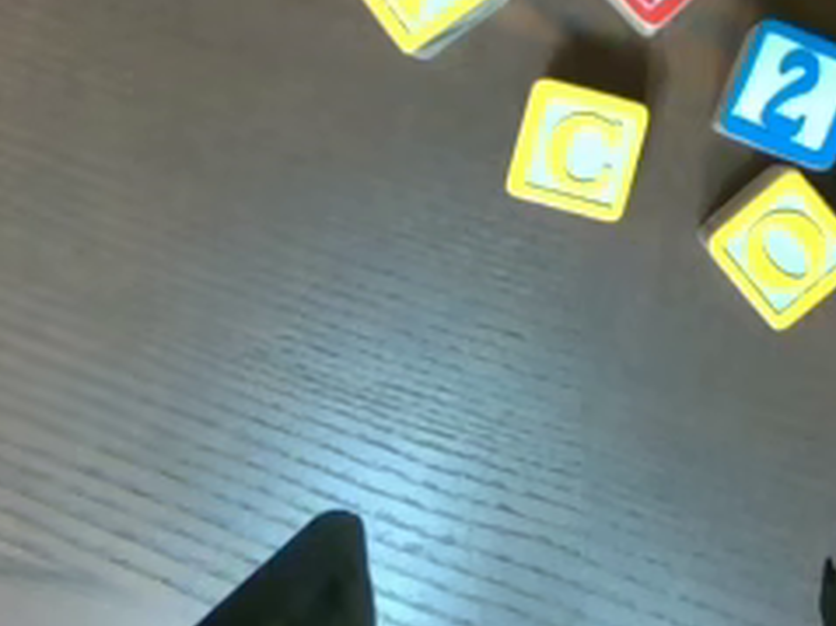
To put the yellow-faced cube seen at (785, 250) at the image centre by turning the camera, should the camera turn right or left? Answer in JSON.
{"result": "right"}
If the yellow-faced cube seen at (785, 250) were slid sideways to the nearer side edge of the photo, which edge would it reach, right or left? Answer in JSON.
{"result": "right"}
